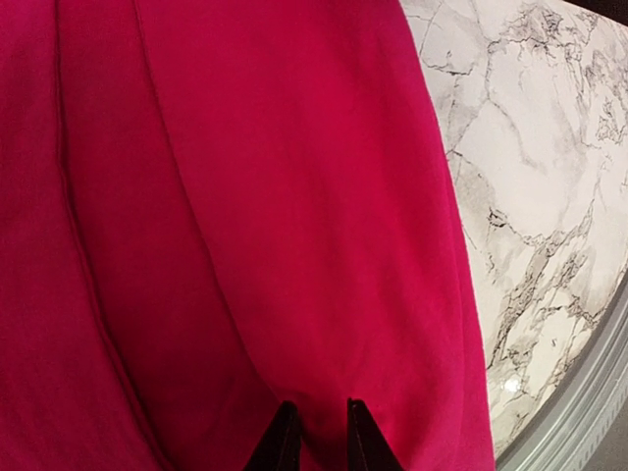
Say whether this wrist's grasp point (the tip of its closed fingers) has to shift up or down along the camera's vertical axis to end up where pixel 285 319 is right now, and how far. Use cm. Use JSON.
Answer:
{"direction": "up", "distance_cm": 3.0}

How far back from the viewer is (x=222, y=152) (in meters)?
0.09

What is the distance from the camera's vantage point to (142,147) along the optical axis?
0.08 metres

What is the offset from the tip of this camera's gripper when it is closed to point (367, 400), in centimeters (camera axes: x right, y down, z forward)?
(1.5, 0.0, 0.8)

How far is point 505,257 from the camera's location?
5.41 inches

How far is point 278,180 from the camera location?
0.09m

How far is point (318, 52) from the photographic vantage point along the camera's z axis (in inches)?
3.81

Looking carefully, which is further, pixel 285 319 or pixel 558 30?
pixel 558 30

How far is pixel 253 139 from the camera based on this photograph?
0.09m

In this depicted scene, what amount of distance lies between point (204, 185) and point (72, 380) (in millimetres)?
73

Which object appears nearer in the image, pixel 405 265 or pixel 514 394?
pixel 405 265

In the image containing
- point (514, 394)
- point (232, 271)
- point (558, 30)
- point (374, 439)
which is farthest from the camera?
point (558, 30)

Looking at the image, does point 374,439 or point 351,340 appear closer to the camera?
point 374,439

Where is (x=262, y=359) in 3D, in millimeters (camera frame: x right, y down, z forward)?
(-17, 35, 94)

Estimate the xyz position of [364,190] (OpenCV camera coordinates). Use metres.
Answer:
(0.014, -0.016, 0.101)

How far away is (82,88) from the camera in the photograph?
7.6cm

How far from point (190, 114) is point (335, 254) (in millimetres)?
60

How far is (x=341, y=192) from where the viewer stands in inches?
3.90

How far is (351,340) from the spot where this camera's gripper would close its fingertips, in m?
0.03

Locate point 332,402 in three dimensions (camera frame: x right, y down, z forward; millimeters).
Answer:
(4, 52, 98)

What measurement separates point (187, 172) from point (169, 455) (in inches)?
3.53

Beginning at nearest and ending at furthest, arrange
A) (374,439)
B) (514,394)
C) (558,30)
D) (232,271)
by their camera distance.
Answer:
(374,439)
(232,271)
(514,394)
(558,30)

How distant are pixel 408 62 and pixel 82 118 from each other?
0.11 m

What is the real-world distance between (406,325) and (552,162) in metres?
0.14

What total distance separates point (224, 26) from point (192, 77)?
20 millimetres

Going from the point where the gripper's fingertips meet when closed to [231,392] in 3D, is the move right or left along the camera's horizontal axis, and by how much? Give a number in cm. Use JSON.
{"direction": "left", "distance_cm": 2.8}

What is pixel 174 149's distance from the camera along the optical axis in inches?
3.37
